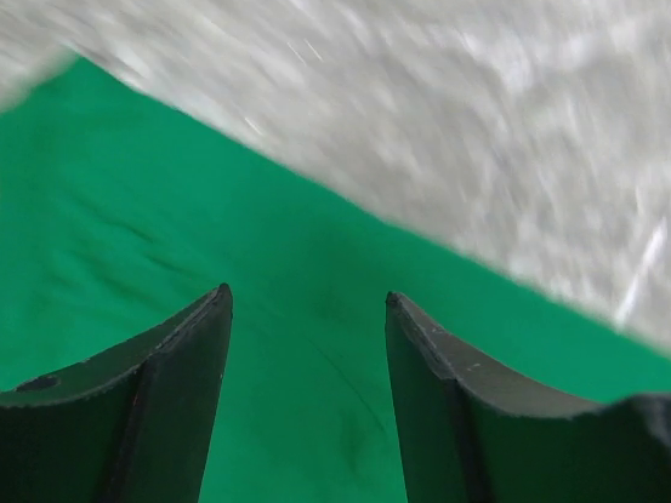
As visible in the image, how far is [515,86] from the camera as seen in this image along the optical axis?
27.7 centimetres

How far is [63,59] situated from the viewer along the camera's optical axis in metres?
0.226

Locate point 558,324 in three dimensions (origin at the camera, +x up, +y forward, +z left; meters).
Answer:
(-0.045, 0.298, -0.139)

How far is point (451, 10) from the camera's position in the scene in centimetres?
26.4

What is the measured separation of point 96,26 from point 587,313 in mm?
326

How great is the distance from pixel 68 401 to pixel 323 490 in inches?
9.79

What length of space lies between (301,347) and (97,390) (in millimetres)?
196

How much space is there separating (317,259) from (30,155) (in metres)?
0.152

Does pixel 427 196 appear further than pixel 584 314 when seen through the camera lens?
No

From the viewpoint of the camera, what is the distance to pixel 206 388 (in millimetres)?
122

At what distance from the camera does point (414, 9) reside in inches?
10.22

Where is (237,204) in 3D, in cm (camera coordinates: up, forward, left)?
(2.5, 24.9, 5.2)

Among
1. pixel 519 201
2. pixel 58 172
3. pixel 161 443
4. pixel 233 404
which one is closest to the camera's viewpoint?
pixel 161 443

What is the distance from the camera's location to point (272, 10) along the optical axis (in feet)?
0.801

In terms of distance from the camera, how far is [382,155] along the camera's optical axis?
0.870ft

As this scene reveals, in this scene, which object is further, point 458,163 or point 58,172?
point 458,163

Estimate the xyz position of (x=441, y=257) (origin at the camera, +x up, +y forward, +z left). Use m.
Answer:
(-0.003, 0.277, -0.061)

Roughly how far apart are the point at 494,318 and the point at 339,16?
19.4cm

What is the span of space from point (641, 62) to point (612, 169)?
68 mm

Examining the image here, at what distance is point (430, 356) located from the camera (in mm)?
93

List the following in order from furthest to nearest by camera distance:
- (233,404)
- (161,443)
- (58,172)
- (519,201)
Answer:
(519,201)
(233,404)
(58,172)
(161,443)

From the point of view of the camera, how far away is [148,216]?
0.240 m
